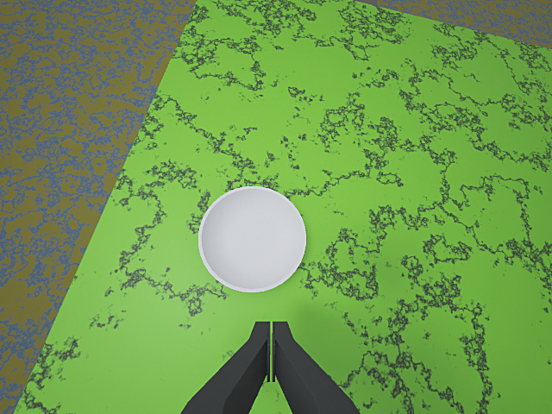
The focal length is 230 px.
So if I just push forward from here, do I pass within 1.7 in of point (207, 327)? No.
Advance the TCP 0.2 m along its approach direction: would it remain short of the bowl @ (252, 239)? No.
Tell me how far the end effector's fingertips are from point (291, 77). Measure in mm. Straight-line range from the fingertips to point (291, 77): 316 mm.
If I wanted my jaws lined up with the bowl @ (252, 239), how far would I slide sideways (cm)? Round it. I need to move sideways to line up with the bowl @ (252, 239), and the move is 2 cm to the left.
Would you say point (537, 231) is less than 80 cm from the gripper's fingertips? Yes.
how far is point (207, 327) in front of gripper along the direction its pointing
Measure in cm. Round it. Depth-wise, along the approach, point (207, 327) lies in front of the fingers by 8 cm.
